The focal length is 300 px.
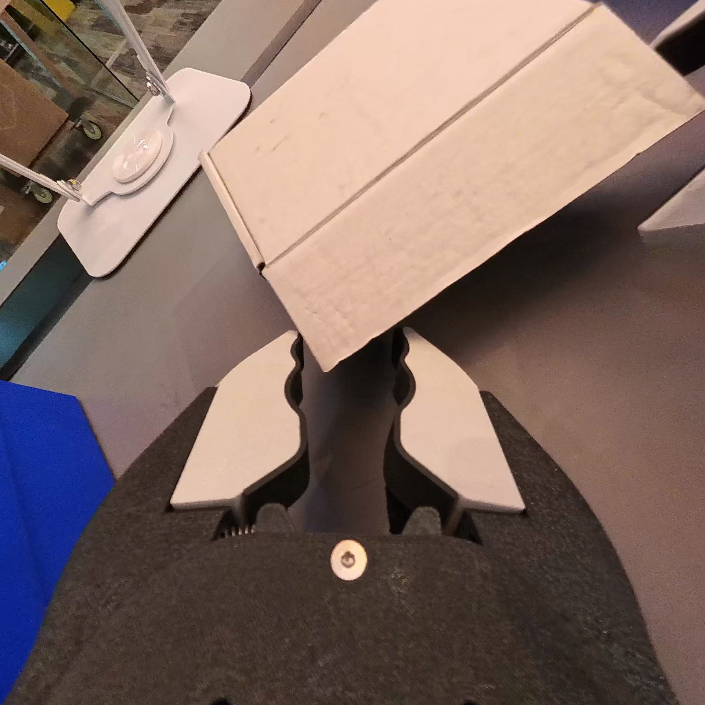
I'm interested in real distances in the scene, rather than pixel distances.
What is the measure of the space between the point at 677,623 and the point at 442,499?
0.103 meters

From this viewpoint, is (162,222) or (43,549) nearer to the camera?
(43,549)

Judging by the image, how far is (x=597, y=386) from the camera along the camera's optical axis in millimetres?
118

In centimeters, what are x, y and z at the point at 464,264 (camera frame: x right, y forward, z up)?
(4.0, 10.5, 3.1)

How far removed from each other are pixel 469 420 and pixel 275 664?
0.064 metres

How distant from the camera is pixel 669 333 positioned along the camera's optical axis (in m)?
0.115

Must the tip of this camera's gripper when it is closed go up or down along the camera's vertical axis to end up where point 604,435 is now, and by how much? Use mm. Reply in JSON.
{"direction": "down", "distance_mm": 40}

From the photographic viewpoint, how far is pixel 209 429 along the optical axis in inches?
3.06

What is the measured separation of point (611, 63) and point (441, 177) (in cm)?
6.3

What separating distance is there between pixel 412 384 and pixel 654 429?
0.094m

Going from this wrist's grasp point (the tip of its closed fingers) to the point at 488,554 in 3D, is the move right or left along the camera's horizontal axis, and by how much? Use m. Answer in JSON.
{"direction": "right", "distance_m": 0.024}

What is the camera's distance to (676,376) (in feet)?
0.362

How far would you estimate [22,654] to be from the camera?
0.331ft

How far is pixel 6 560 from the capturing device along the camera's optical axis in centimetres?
11.8

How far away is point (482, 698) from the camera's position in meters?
0.037

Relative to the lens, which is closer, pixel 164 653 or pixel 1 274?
pixel 164 653

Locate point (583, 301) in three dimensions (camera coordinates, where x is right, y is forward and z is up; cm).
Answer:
(10.0, 12.9, 2.2)

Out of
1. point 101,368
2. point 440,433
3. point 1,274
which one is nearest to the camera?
point 440,433

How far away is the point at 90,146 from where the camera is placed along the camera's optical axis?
2227 mm

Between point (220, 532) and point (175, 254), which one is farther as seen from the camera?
point (175, 254)

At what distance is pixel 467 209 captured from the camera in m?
0.106

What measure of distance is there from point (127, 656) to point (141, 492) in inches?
1.16

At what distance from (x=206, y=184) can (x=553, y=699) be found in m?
0.324

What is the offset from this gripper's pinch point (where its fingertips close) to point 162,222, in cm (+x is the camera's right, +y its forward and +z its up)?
(-16.8, 11.8, 10.7)

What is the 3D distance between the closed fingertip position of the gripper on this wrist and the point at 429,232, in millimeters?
58

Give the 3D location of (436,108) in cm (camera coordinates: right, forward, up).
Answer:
(3.3, 11.5, 9.5)

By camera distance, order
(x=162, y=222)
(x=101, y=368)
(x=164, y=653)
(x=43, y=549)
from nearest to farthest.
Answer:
(x=164, y=653), (x=43, y=549), (x=101, y=368), (x=162, y=222)
